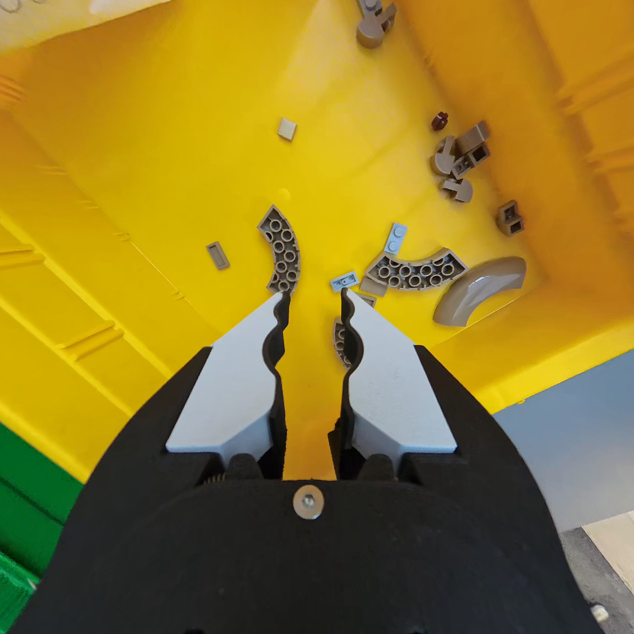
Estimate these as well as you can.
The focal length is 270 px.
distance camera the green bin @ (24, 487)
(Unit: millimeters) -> 166 millimeters.
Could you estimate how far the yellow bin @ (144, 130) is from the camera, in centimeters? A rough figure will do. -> 14 centimeters.
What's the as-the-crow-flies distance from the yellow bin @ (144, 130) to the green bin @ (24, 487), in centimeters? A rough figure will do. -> 23 centimeters.
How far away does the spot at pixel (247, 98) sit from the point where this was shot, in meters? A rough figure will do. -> 0.13 meters.
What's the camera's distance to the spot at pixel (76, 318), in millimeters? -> 120 millimeters.
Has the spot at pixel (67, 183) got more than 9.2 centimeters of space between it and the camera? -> Yes.
